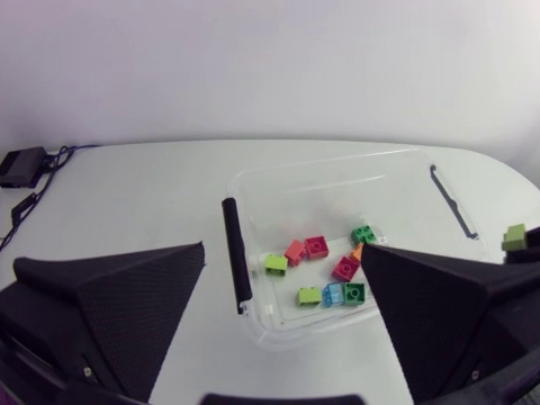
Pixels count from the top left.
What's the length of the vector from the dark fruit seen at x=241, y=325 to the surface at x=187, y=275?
I can't tell, because I don't see any dark fruit.
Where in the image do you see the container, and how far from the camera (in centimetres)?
x=315, y=179, 30.0cm
